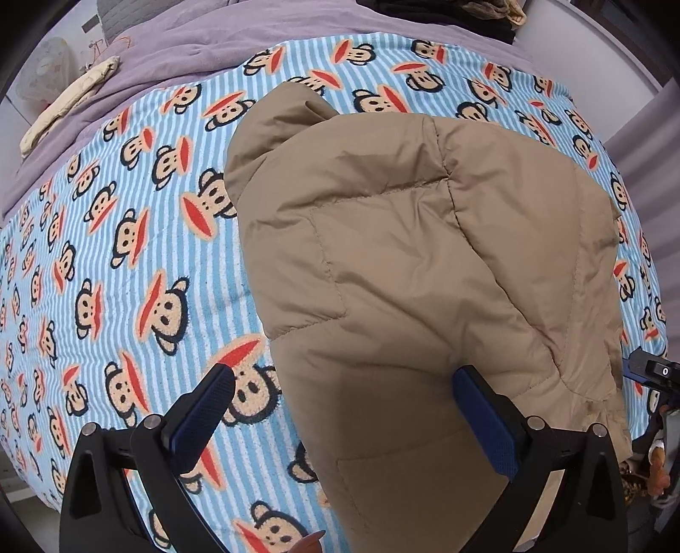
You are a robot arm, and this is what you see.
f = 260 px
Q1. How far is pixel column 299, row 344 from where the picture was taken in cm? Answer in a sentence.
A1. It's roughly 11.3 centimeters from the lens.

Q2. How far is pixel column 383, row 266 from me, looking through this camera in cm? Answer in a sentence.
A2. It's about 10.8 centimeters away.

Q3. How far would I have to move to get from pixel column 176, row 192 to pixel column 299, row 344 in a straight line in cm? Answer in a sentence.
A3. It's about 27.2 centimeters.

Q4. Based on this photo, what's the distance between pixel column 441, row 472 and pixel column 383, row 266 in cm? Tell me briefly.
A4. Straight line: 10.5 centimeters.

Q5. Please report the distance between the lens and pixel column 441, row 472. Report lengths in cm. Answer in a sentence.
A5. Pixel column 441, row 472 sits about 10.0 centimeters away.

